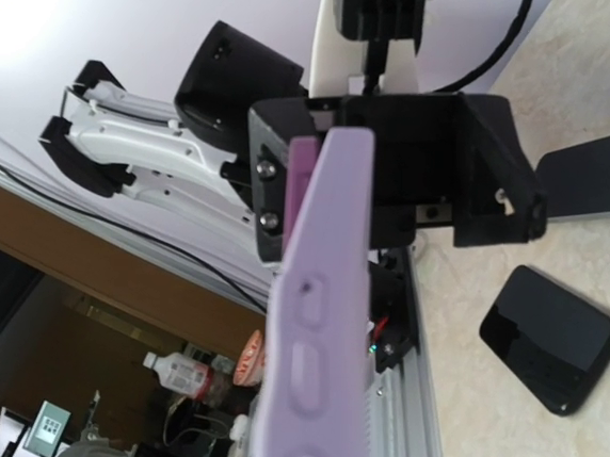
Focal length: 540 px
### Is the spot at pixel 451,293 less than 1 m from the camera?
yes

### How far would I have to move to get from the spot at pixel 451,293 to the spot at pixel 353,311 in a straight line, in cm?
48.9 cm

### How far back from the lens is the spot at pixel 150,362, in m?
1.030 m

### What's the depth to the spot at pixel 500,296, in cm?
43.8 cm

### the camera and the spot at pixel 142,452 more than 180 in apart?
no

